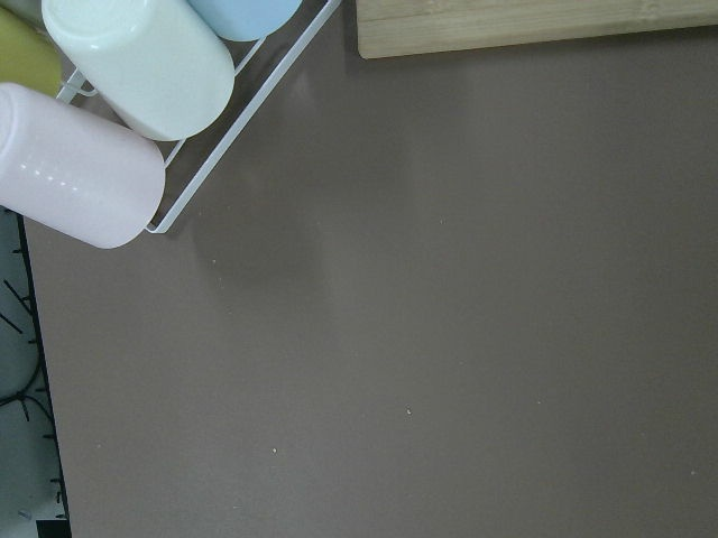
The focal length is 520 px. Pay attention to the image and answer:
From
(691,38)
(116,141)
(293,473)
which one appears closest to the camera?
(116,141)

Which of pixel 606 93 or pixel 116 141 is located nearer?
pixel 116 141

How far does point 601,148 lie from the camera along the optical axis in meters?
0.35

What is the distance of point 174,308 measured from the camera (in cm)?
40.8

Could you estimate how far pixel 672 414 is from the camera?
1.155 feet

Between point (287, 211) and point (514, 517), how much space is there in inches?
10.86

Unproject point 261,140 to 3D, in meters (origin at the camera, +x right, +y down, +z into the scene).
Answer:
(-0.072, -0.098, 0.388)

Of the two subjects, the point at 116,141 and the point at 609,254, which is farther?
the point at 609,254

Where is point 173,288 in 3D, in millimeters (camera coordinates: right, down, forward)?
(-145, 13, 407)

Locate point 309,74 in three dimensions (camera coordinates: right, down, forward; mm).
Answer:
(-37, -144, 379)

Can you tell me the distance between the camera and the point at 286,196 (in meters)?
0.39

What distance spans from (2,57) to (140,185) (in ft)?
0.38

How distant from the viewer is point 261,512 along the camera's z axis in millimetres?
406

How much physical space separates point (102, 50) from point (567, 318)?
318 millimetres

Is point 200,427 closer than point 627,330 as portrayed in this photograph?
No

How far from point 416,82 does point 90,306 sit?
30.8 cm

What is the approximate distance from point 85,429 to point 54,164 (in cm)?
25.7

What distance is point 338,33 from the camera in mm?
373

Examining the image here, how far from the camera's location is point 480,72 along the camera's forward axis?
35.8 cm

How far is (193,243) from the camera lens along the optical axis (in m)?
0.40

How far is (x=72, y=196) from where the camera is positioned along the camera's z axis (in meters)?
0.28

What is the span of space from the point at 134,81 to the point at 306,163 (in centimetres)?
14.2

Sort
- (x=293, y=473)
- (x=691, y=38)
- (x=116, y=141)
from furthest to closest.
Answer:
(x=293, y=473)
(x=691, y=38)
(x=116, y=141)
